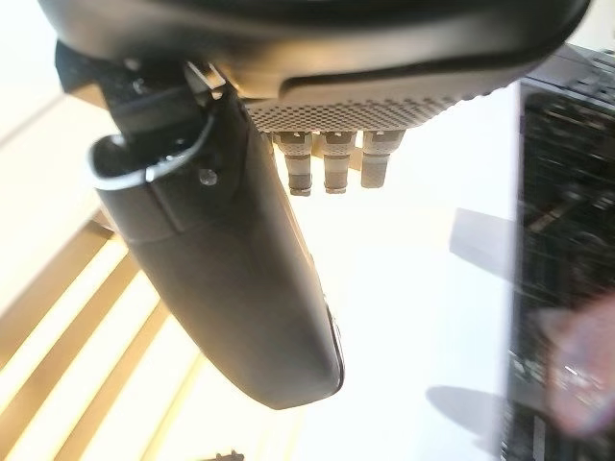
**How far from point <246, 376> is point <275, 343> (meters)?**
0.013

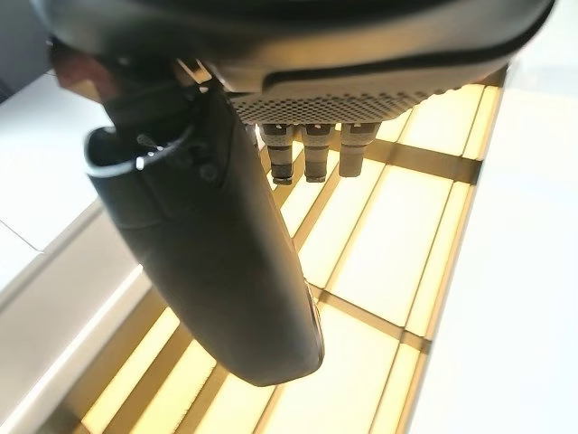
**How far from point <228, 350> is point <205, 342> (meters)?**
0.007

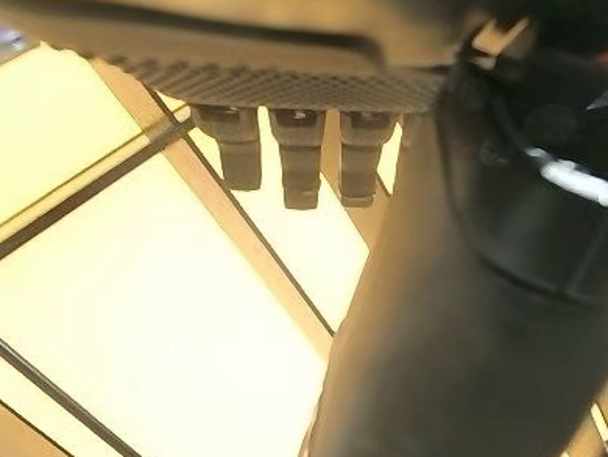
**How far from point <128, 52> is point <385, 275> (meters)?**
0.044

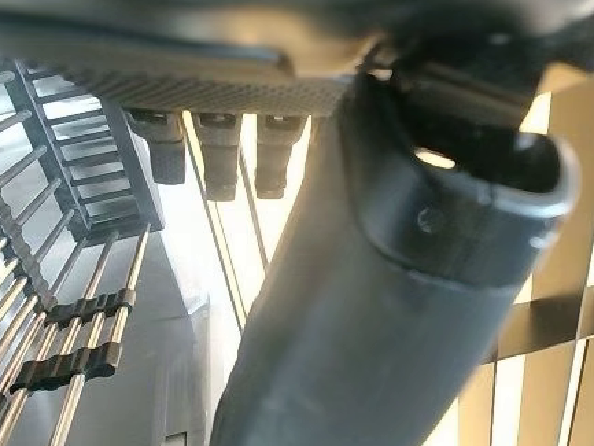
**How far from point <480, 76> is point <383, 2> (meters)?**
0.016

